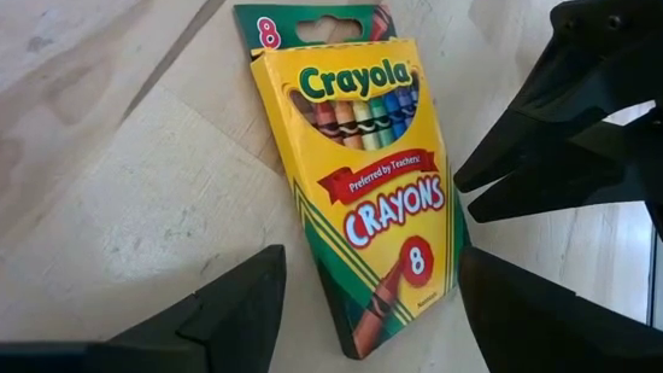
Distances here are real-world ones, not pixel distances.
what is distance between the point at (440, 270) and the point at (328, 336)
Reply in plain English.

Measured in 3D, the distance from the point at (440, 270) to the point at (328, 336) is 4.9 centimetres.

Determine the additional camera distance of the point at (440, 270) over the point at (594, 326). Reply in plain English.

The range offset of the point at (440, 270) beyond the point at (594, 326) is 8.2 centimetres.

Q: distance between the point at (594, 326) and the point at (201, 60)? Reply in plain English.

Measured point to point, the point at (594, 326) and the point at (201, 60) are 10.9 centimetres apart.

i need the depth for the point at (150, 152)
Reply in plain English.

The distance from the camera to the point at (150, 152) is 9.9 centimetres.

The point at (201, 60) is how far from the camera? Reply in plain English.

In camera coordinates, the point at (201, 60) has a depth of 11.0 centimetres.

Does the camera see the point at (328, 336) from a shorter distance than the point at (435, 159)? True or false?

true

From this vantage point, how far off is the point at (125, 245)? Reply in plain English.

Measured from the camera, the point at (125, 245) is 9.3 centimetres away.

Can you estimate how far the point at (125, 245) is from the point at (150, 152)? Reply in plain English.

In the real scene, the point at (150, 152) and the point at (125, 245) are separated by 2.3 centimetres, point to point.

